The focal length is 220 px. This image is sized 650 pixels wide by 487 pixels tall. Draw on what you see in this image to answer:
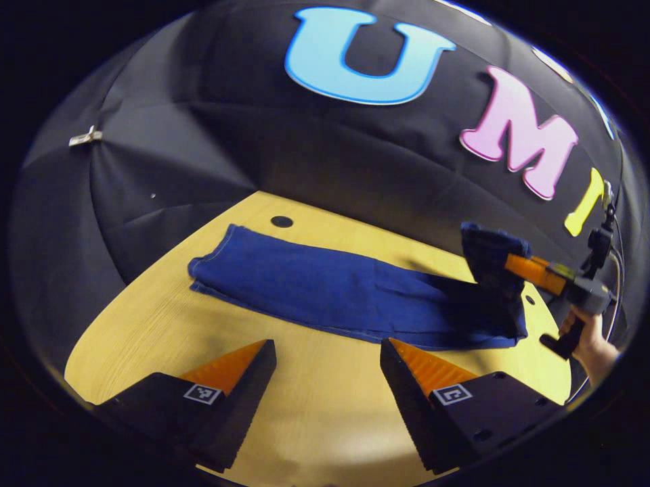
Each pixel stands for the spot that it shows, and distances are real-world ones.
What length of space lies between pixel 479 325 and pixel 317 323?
330 millimetres

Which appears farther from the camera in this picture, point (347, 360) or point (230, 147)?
point (230, 147)

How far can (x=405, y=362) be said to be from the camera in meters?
0.106

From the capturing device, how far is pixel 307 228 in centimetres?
51.3

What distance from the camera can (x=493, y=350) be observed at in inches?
11.41

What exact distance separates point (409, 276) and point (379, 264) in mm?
72

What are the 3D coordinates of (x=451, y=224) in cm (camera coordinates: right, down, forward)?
(33.9, -5.8, 51.1)

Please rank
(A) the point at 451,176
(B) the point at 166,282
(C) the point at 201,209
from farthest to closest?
(C) the point at 201,209, (A) the point at 451,176, (B) the point at 166,282

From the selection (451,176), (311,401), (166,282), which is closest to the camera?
(311,401)

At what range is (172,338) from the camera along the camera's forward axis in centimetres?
19.9

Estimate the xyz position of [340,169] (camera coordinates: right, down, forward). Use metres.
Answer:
(0.035, -0.196, 0.476)

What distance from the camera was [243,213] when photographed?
1.643 feet

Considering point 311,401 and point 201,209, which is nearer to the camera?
point 311,401

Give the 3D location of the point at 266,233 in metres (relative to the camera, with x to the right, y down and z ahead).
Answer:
(-0.127, -0.026, 0.458)

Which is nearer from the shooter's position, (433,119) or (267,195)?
(433,119)

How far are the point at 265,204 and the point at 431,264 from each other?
18.87 inches

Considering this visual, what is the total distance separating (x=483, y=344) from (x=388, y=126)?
527 mm

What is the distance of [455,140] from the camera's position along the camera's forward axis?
0.341 m

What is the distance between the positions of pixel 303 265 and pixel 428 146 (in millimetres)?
373

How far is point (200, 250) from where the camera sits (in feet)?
1.165

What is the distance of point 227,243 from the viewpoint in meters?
0.382

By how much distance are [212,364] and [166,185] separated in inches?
22.40

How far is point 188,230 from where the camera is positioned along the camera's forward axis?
1.779 feet
